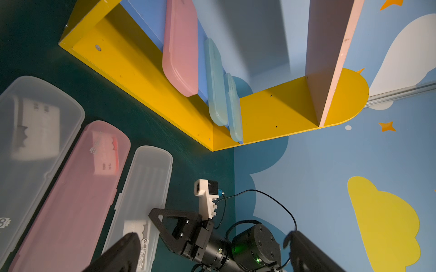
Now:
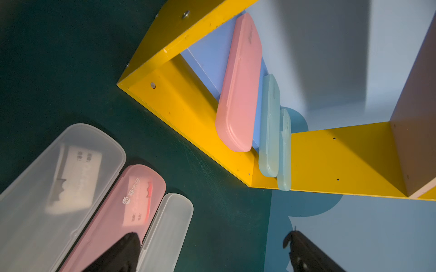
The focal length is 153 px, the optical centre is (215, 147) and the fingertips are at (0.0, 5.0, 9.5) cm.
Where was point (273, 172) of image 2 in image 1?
[224, 120]
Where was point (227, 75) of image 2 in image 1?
[167, 28]
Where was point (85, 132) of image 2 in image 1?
[36, 86]
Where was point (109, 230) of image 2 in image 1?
[82, 175]
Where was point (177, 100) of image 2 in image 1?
[126, 64]
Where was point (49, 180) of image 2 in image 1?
[9, 127]
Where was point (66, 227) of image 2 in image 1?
[37, 173]
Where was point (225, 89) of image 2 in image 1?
[166, 39]
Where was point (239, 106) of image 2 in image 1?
[181, 54]
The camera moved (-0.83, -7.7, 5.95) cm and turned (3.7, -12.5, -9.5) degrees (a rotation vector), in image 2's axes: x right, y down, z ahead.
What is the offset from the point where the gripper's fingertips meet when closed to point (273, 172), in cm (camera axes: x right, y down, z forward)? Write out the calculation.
In image 1: (224, 120)
Lens distortion: small, but non-square pixels can throw off triangulation
Depth by eye ≈ 30.8 cm
Right of the camera ≈ 11.9 cm
Down from the camera ≈ 4.6 cm
Offset = (right, down, depth) - fingertips = (11.9, 4.6, 30.8) - (0.0, 5.0, 9.5) = (11.9, -0.4, 21.3) cm
Between the fingers? no
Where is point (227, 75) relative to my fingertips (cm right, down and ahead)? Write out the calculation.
In image 1: (167, 28)
Lens distortion: small, but non-square pixels can throw off triangulation
Depth by eye ≈ 20.0 cm
Right of the camera ≈ 1.7 cm
Down from the camera ≈ -8.9 cm
Offset = (right, down, depth) - fingertips = (1.7, -8.9, 20.0) - (0.0, 5.0, 9.5) = (1.7, -13.9, 10.5) cm
Between the fingers? no
